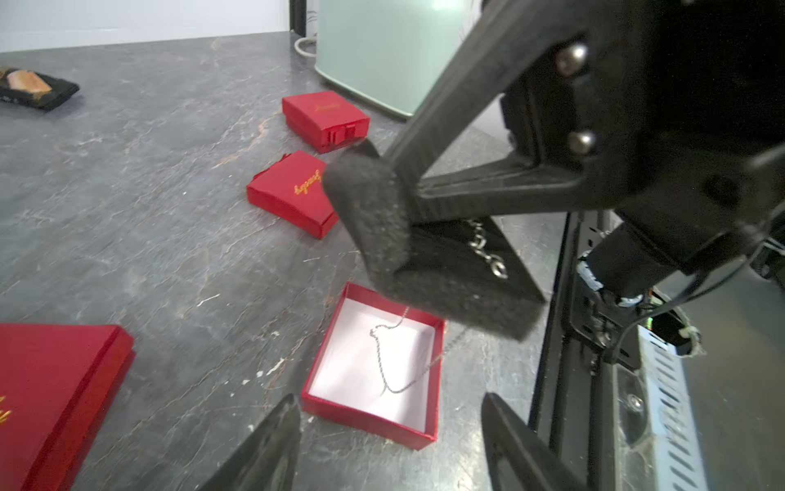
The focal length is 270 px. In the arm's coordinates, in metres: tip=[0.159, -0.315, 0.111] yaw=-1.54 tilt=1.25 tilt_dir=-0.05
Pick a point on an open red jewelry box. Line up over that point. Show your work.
Open red jewelry box: at (369, 420)
Where the gripper would land: (349, 460)
Offset right in the image ≈ 0.007 m
Offset up in the image ≈ 0.016 m
Image right, in the arm's axes = (cos(yaw), sin(yaw)) = (cos(-1.54), sin(-1.54)) = (0.031, -1.000)
Image up, in the arm's axes = (-sin(yaw), cos(yaw)) = (1.000, 0.031)
Move = offset right * image right + offset up * image up = 0.007 * (0.031, -1.000) + 0.016 * (1.000, 0.031) = (0.016, -0.007) m
New position = tip + move = (0.159, -0.315) + (0.016, -0.007) = (0.175, -0.322) m
Length of the move = sqrt(0.016^2 + (-0.007)^2) = 0.017 m
Already lined up (within 0.02 m)? 0.017 < 0.02, so yes
